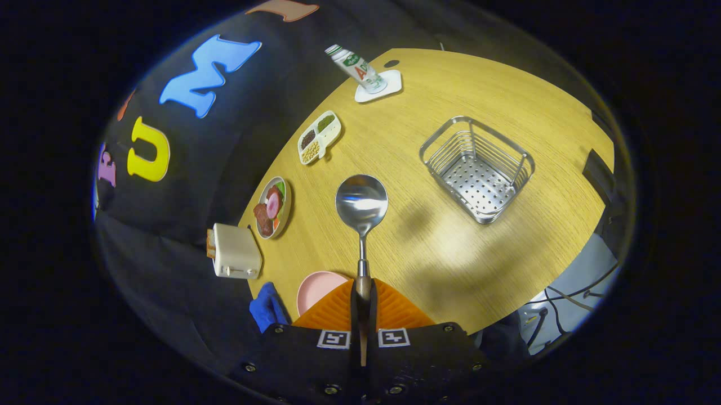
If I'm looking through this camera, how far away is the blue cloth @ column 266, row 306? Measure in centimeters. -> About 33 centimeters.
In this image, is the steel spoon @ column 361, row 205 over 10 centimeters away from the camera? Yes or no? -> Yes.
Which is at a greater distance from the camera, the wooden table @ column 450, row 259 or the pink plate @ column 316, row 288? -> The pink plate.
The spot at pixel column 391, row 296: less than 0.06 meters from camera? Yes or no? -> No.
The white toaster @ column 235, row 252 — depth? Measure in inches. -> About 17 inches.
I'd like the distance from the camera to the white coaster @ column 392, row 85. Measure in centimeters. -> About 39 centimeters.
